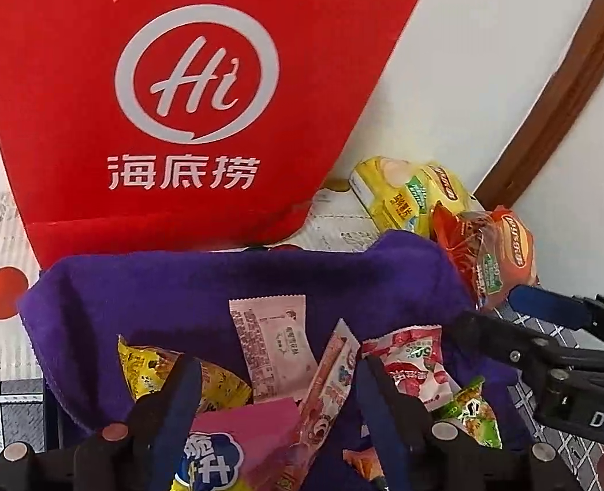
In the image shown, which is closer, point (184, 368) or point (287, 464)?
point (184, 368)

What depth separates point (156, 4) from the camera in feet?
0.39

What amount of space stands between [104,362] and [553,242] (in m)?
0.69

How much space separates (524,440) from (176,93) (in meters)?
0.34

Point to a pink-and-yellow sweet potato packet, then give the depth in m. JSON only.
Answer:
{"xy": [216, 477], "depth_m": 0.117}

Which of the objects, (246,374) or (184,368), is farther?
(246,374)

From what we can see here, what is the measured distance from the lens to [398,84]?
0.37 metres

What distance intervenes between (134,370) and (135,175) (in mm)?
114

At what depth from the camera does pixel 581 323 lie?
15.7cm

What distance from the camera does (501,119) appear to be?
489mm

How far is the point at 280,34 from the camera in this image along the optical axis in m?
0.15

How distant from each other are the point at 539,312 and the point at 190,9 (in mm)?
250

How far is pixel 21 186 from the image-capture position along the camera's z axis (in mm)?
162

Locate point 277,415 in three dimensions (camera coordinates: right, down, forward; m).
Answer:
(-0.011, 0.083, 0.159)

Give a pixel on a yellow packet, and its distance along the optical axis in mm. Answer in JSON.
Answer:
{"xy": [152, 367], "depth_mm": 148}

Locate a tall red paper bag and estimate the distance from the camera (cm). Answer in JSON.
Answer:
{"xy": [169, 44], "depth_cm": 13.8}

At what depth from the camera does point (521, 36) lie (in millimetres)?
356

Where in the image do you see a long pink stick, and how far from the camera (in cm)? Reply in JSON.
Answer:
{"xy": [319, 408], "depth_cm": 18.9}

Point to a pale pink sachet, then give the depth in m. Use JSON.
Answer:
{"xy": [268, 333], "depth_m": 0.227}

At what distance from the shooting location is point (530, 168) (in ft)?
1.78

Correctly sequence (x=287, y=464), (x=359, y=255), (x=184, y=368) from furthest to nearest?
(x=359, y=255) → (x=287, y=464) → (x=184, y=368)

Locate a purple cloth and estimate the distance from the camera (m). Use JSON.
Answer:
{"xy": [285, 275], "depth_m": 0.265}

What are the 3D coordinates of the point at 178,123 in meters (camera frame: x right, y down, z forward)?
(-0.067, -0.068, 0.178)
